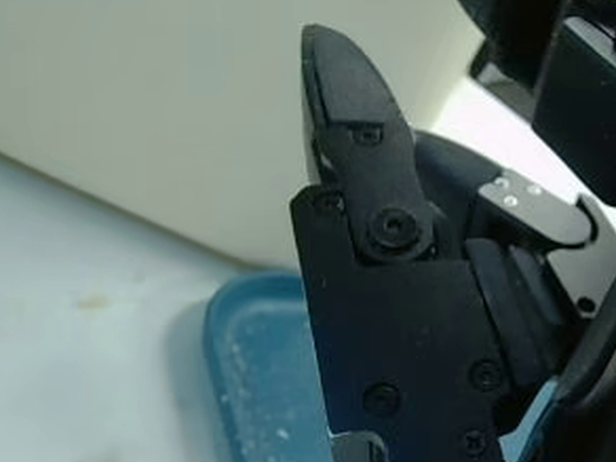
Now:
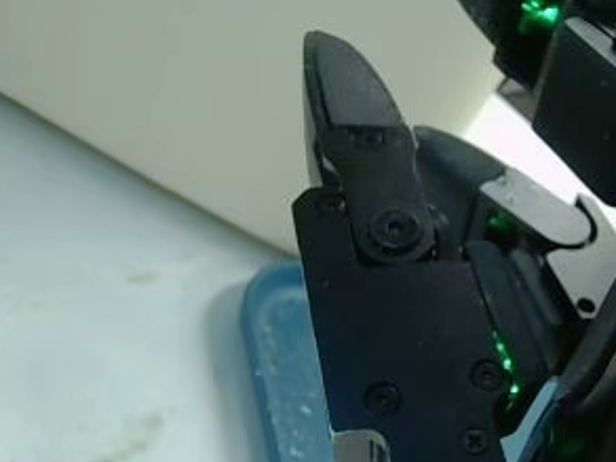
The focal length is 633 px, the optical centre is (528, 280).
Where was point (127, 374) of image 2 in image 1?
[76, 412]
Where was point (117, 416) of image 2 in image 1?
[66, 461]
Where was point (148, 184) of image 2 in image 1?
[94, 201]
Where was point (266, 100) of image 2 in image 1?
[213, 99]
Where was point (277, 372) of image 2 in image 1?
[246, 396]
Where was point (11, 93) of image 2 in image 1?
out of view
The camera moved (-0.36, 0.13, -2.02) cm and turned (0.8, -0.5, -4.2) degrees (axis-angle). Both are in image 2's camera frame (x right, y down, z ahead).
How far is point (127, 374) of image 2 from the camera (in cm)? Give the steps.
Match in image 1: (76, 412)
Lens distortion: small
Without the rotation = (76, 412) rotated by (-0.8, 0.5, 4.2) degrees = (74, 387)
Shift in x = 74 − 127 = -53 px
Pixels from centre = 74 − 528 = -454 px
Depth = (focal length × move right − pixels from centre × move ahead) / shift = (633 × (-0.36) − (-454) × (-2.02)) / (-53) = (-227.88 − 917.08) / (-53) = -1144.96 / (-53) = 21.6 cm
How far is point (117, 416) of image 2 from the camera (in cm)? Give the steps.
Match in image 1: (66, 461)
Lens distortion: small
Without the rotation = (66, 461) rotated by (-0.8, 0.5, 4.2) degrees = (60, 435)
Shift in x = 60 − 117 = -57 px
Pixels from centre = 60 − 528 = -468 px
Depth = (focal length × move right − pixels from centre × move ahead) / shift = (633 × (-0.36) − (-468) × (-2.02)) / (-57) = (-227.88 − 945.36) / (-57) = -1173.24 / (-57) = 20.6 cm
